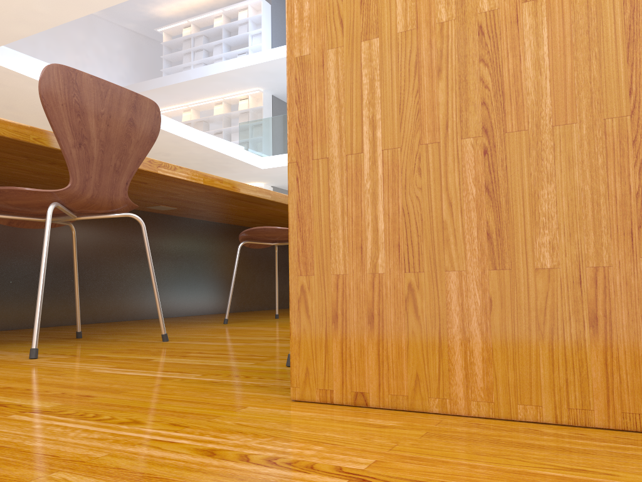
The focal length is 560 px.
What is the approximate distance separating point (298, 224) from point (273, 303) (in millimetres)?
3232

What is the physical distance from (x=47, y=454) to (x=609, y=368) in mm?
537

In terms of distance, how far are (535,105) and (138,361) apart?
0.92 m

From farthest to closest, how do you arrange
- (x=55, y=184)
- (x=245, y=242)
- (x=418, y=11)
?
(x=245, y=242)
(x=55, y=184)
(x=418, y=11)

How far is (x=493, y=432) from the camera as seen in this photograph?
1.80ft

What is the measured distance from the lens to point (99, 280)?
8.53 feet

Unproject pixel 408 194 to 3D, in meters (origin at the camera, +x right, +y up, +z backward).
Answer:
(0.10, 0.05, -0.66)

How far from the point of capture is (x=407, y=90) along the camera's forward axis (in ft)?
2.20

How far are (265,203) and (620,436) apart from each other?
7.45 ft

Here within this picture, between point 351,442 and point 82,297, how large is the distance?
2.28 metres

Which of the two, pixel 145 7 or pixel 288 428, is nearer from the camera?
pixel 288 428

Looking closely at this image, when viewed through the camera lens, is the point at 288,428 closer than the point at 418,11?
Yes

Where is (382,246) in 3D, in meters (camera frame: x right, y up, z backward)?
(0.07, -0.01, -0.67)

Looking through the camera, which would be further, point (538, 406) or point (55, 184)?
point (55, 184)

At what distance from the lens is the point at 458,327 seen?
623 millimetres

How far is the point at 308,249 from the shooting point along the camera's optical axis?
2.36 feet

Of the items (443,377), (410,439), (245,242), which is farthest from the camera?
(245,242)

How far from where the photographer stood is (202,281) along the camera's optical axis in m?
3.25

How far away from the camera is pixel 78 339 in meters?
1.70

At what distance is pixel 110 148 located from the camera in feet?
4.82

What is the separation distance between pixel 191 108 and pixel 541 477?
13.1 metres

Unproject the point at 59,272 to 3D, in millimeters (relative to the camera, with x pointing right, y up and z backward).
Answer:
(-1137, -135, -2414)

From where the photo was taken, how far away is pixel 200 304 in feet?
10.6
